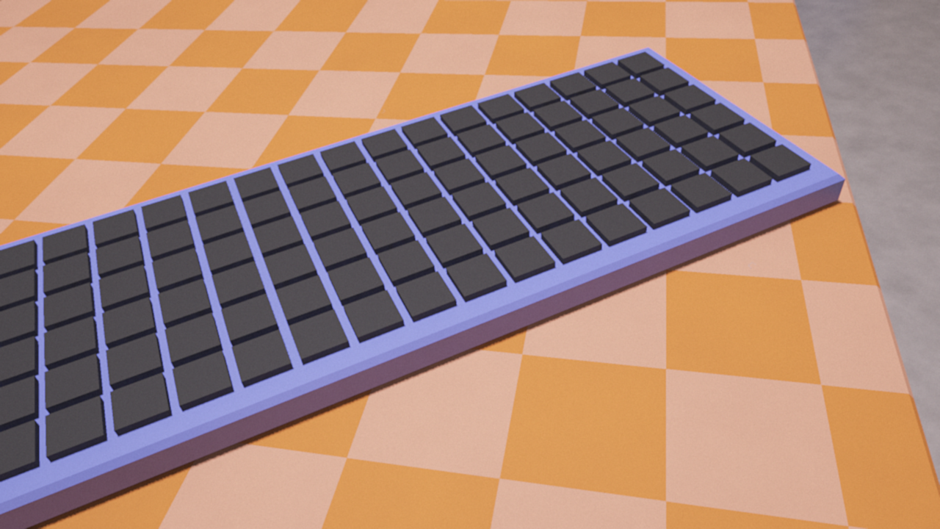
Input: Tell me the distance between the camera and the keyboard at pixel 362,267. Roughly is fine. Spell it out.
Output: Two hundred fifty-six millimetres.
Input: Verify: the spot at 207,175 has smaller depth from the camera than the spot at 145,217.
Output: No.
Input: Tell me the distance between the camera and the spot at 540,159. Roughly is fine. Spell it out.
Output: Two hundred ninety-six millimetres.
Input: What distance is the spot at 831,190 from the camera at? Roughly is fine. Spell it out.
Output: Two hundred eighty millimetres.
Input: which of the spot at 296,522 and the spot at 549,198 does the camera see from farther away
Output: The spot at 549,198.
